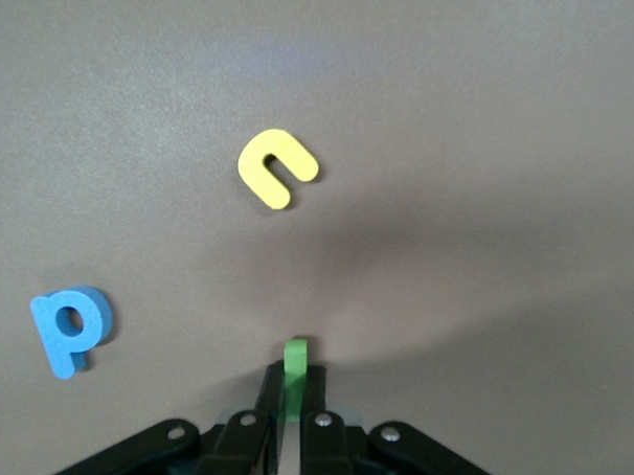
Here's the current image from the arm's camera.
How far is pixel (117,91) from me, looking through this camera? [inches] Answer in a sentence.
From the lens, pixel (117,91) is about 5.8 in away.
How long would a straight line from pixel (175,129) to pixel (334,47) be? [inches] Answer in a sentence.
The vector from pixel (175,129) to pixel (334,47) has a length of 2.5 in.
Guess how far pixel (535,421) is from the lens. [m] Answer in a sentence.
From the viewpoint of this photo, pixel (535,421) is 0.161 m away.
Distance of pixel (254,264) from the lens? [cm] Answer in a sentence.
Pixel (254,264) has a depth from the camera of 15.5 cm.
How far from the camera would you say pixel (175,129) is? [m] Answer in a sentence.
Pixel (175,129) is at a depth of 0.148 m.
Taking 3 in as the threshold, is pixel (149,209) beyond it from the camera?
Yes.
